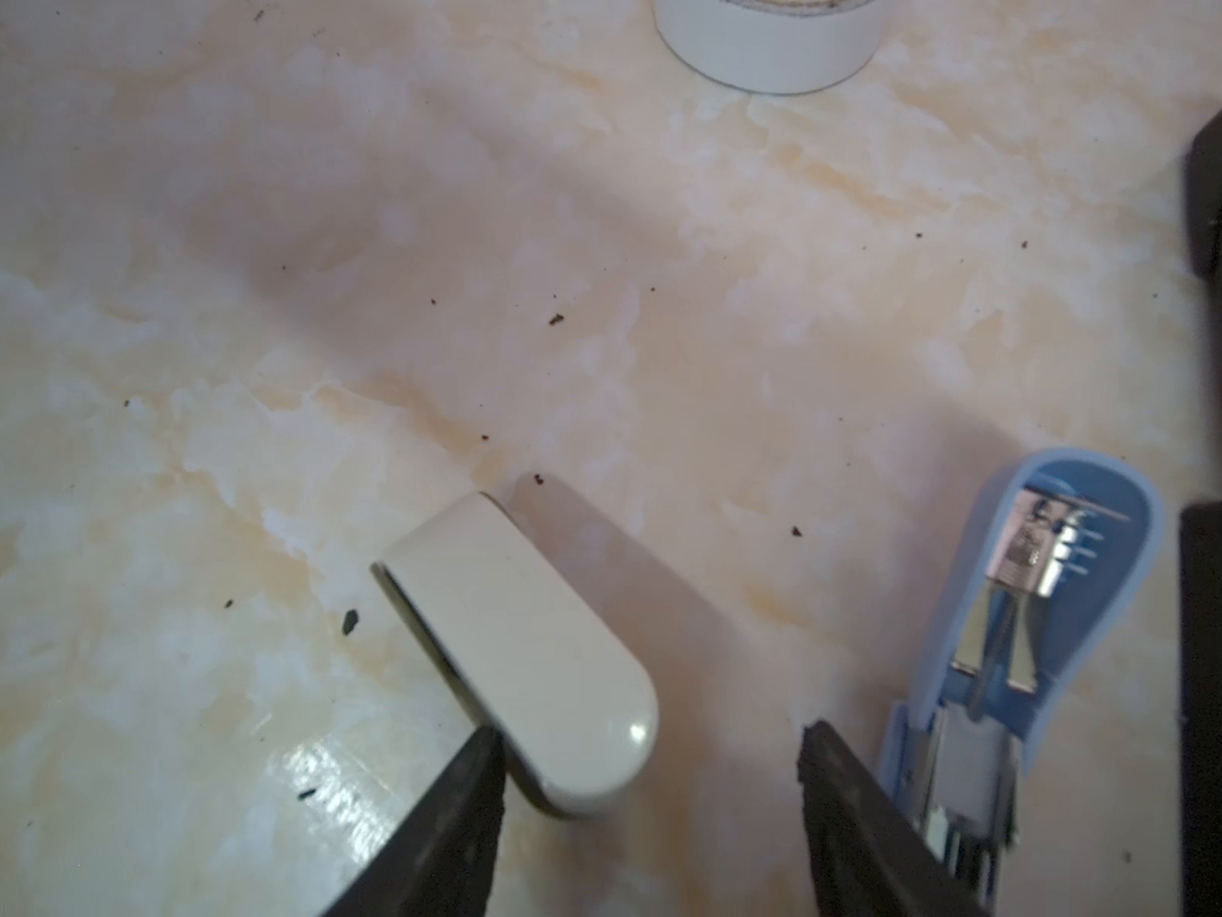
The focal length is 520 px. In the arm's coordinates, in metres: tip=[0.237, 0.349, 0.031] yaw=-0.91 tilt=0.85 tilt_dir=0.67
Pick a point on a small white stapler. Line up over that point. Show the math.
Small white stapler: at (524, 649)
Going straight down, the gripper lands at: (642, 752)
Error right in the picture ≈ -0.021 m
Error up in the picture ≈ 0.016 m
Picture right, in the arm's axes = (cos(yaw), sin(yaw)) = (cos(-0.91), sin(-0.91)) = (0.614, -0.790)
Picture up, in the arm's axes = (-sin(yaw), cos(yaw)) = (0.790, 0.614)
Move = error right × picture right + error up × picture up = -0.021 × (0.614, -0.790) + 0.016 × (0.790, 0.614) = (0.000, 0.026) m
Target = tip + move = (0.237, 0.349) + (0.000, 0.026) = (0.237, 0.375) m
Distance to move = √(0.000² + 0.026²) = 0.026 m
Lined up before moving (within 0.02 m)? 0.026 ≥ 0.02, so no
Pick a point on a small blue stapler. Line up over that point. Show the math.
Small blue stapler: at (1033, 618)
Going straight down, the gripper lands at: (642, 752)
Error right in the picture ≈ 0.079 m
Error up in the picture ≈ 0.021 m
Picture right, in the arm's axes = (cos(yaw), sin(yaw)) = (cos(-0.91), sin(-0.91)) = (0.614, -0.790)
Picture up, in the arm's axes = (-sin(yaw), cos(yaw)) = (0.790, 0.614)
Move = error right × picture right + error up × picture up = 0.079 × (0.614, -0.790) + 0.021 × (0.790, 0.614) = (0.065, -0.050) m
Target = tip + move = (0.237, 0.349) + (0.065, -0.050) = (0.302, 0.299) m
Distance to move = √(0.065² + (-0.050)²) = 0.082 m
Lined up before moving (within 0.02 m)? 0.082 ≥ 0.02, so no
